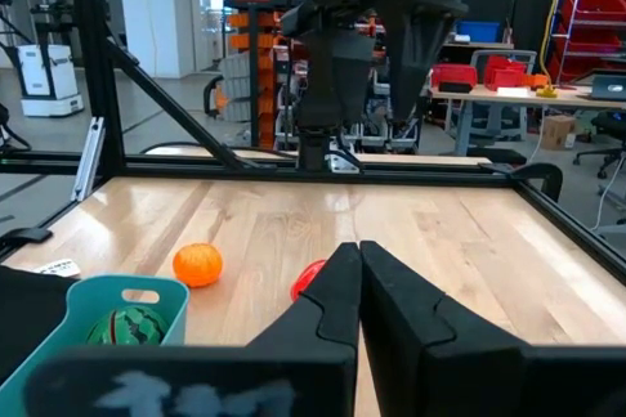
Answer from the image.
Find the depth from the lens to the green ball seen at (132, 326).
0.305 metres
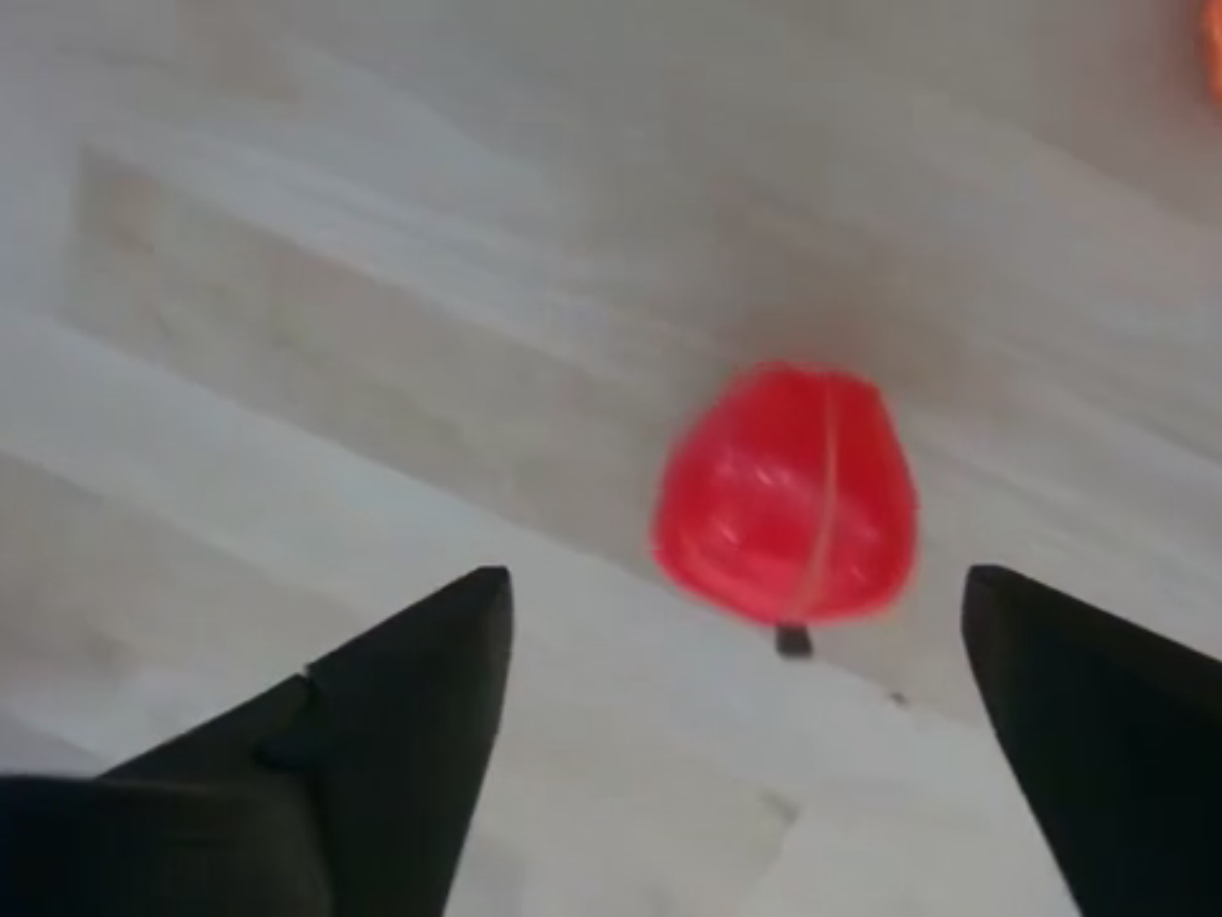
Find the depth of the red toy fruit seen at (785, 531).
0.166 metres
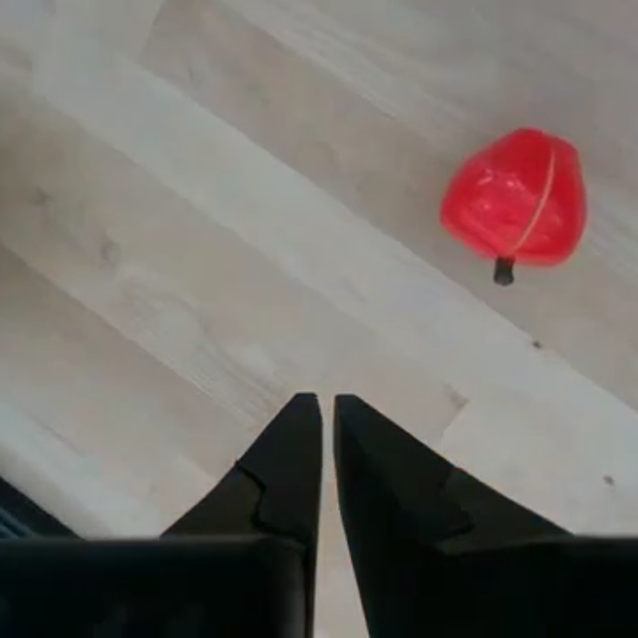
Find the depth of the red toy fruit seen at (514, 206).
0.227 metres
